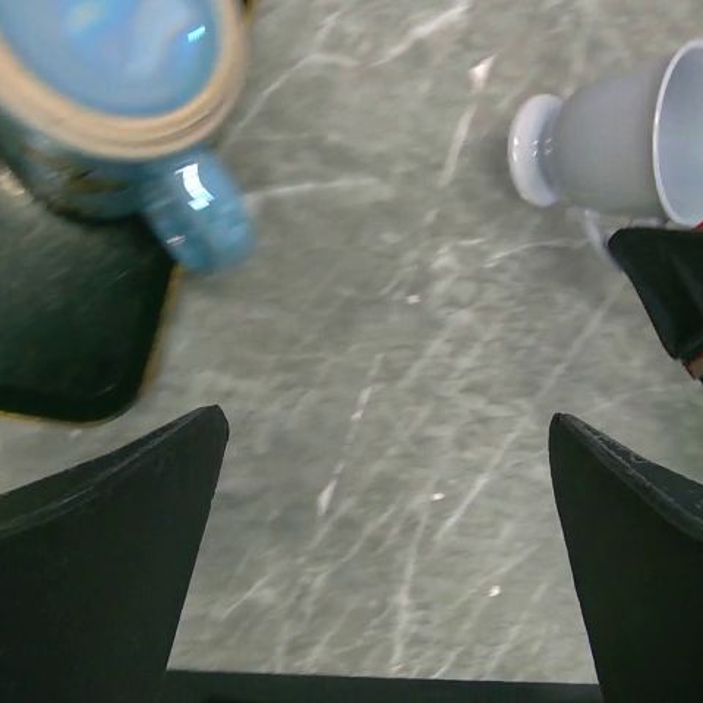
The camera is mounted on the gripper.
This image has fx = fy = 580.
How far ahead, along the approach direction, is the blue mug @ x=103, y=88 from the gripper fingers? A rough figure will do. 9 centimetres
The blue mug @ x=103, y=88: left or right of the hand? left
